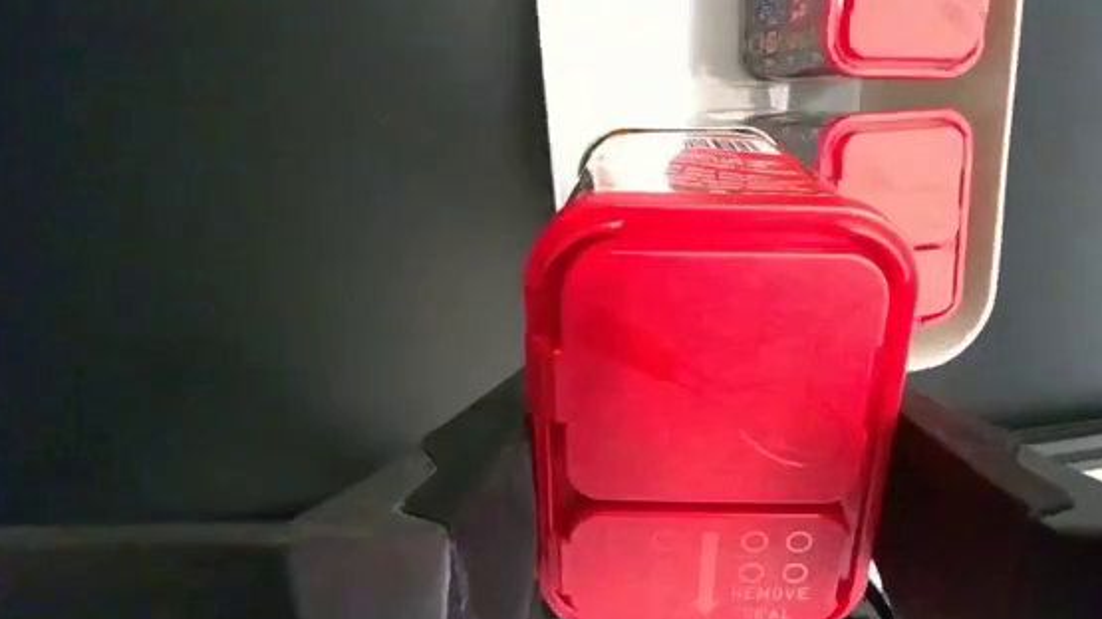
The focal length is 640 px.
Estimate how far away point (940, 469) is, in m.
0.07
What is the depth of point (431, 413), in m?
0.26
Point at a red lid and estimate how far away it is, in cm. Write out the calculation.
Location: (721, 304)
Edge pixels: (533, 412), (896, 412)
Span in pixels = 896 - 533 = 363 px
True span ≈ 4.4 cm
Distance from the camera = focal length * true span / span in pixels = 640 * 4.4 / 363 = 7.8 cm
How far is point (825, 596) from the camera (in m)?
0.09
